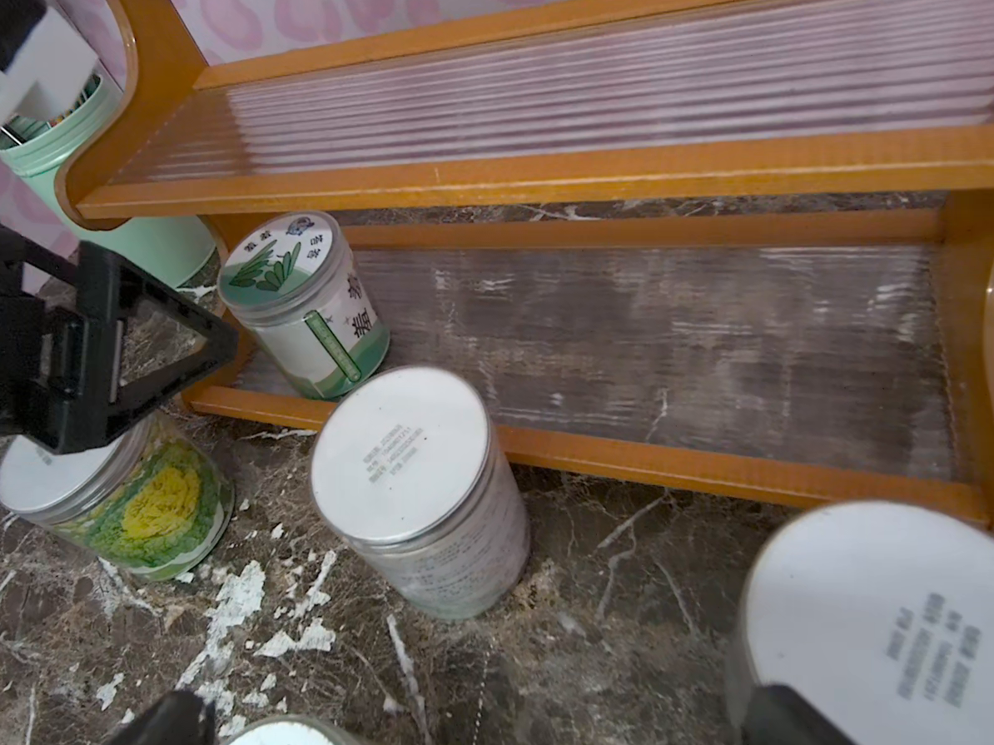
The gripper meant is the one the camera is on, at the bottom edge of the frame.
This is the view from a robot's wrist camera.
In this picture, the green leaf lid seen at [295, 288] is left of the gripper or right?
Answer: Left.
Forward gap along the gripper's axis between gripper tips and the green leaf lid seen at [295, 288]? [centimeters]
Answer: 25.8 centimeters.
